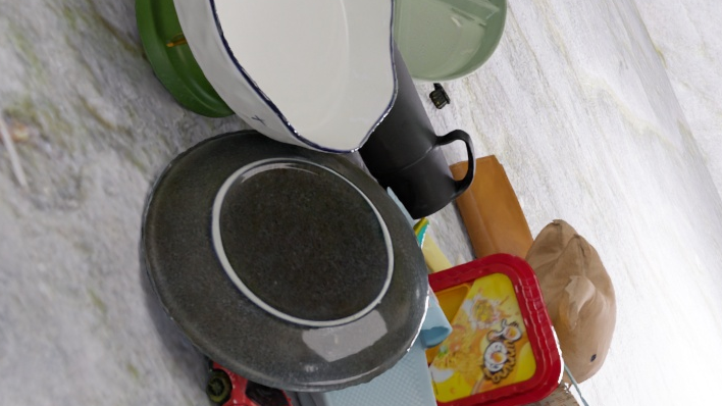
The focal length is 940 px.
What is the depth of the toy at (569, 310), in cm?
84.3
